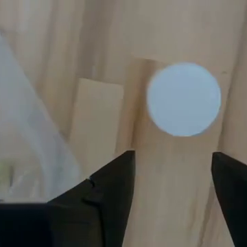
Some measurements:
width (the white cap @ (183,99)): 4.6 centimetres
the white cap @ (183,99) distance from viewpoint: 13.6 centimetres
